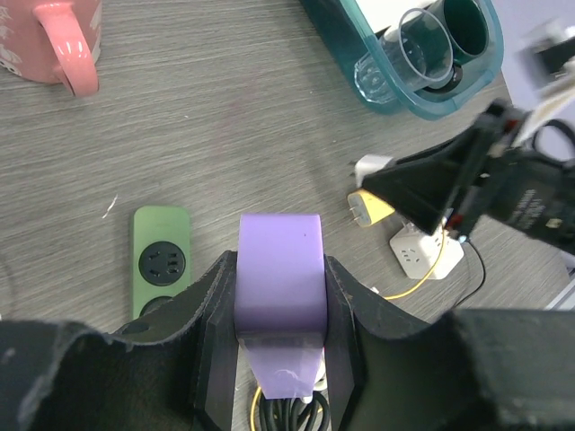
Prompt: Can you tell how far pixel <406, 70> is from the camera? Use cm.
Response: About 37.5cm.

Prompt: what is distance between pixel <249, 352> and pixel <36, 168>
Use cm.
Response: About 25.3cm.

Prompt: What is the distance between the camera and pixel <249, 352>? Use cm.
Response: About 13.5cm.

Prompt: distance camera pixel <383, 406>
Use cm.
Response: About 6.1cm.

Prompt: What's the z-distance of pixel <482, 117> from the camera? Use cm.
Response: About 24.6cm.

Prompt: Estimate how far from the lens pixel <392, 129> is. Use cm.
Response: About 47.1cm.

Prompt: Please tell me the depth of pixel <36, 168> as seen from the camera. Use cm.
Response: About 27.9cm.

